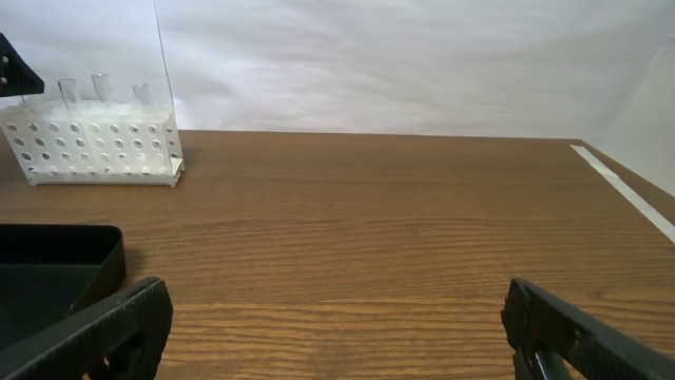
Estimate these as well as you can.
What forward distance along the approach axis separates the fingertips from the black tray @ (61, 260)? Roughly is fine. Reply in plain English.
15 centimetres along the approach axis.

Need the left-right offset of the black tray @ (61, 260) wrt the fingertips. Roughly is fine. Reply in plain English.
Something like 27 centimetres to the left.

